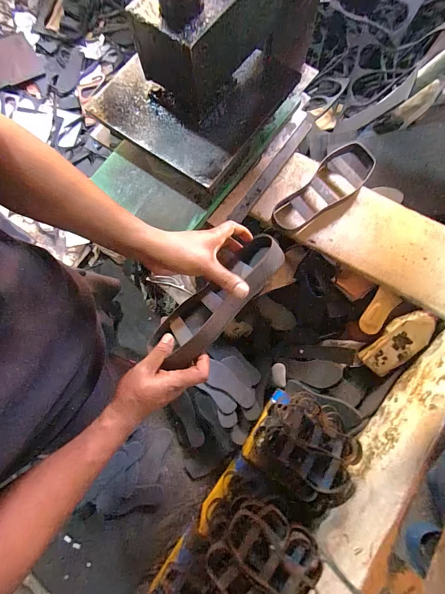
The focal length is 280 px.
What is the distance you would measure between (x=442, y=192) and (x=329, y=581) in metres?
1.090

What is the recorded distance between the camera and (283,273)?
1.006 m

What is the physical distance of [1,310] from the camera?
9.47 inches

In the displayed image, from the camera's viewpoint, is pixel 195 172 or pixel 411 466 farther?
pixel 411 466

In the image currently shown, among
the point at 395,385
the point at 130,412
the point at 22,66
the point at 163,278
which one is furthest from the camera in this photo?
the point at 22,66

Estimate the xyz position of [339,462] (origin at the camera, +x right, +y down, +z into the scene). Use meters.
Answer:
(0.316, 0.447, 0.769)

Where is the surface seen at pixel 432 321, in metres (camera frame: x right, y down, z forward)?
(0.624, 0.073, 0.846)

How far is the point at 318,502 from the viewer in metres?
0.879

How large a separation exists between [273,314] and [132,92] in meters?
0.802

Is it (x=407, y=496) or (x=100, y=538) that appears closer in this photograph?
(x=407, y=496)

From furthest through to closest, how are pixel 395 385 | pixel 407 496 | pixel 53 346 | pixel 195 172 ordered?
1. pixel 395 385
2. pixel 407 496
3. pixel 195 172
4. pixel 53 346

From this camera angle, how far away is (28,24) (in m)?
1.438

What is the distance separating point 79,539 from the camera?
112.7 cm

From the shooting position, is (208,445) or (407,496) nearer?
(407,496)

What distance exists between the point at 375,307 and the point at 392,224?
0.389m

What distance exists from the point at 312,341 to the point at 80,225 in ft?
2.938

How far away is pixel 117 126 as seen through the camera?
0.523m

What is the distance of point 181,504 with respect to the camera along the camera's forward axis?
3.744 feet

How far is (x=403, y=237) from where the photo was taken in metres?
0.584

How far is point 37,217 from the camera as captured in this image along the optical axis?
345 millimetres

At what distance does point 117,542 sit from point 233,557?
722mm

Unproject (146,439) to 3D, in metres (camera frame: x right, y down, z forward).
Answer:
(-0.307, 0.576, 1.153)

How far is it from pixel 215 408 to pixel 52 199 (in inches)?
37.30
